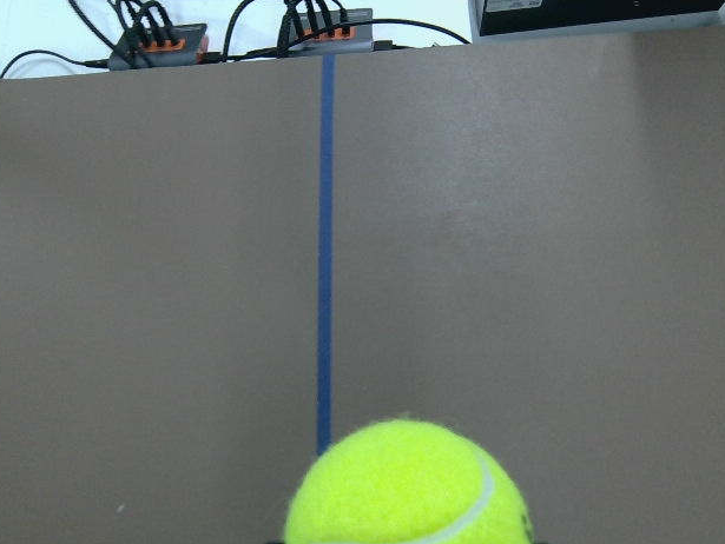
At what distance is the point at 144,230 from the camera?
0.424 meters

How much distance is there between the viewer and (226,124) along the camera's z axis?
436 mm

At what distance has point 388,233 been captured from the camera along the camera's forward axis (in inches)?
15.76

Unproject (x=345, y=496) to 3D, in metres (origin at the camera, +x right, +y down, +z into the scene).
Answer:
(-0.004, 0.050, 0.121)

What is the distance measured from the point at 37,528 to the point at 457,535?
0.387 m

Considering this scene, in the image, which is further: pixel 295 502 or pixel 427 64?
pixel 427 64

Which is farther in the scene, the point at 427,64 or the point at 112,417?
the point at 427,64

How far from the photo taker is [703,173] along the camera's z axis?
383 millimetres

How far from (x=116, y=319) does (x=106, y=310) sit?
0.011 m

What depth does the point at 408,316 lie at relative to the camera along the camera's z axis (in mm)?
385

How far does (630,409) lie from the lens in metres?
0.355

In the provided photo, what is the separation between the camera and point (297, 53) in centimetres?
49.2

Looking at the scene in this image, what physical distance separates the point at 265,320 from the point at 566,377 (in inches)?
8.35

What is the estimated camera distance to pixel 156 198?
0.429 metres

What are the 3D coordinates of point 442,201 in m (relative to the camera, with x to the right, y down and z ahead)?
(0.059, -0.052, 0.401)

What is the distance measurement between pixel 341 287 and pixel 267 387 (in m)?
0.089

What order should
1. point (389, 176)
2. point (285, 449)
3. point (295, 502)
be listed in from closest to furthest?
point (295, 502) < point (285, 449) < point (389, 176)

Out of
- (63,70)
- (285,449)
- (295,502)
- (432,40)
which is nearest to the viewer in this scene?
(295,502)

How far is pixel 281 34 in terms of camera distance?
1.608 ft

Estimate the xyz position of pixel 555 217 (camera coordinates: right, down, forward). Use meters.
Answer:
(0.138, -0.039, 0.389)

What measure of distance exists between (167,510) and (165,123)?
0.970 ft

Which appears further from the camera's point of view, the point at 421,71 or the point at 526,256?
the point at 421,71

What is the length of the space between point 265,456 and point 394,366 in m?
0.108
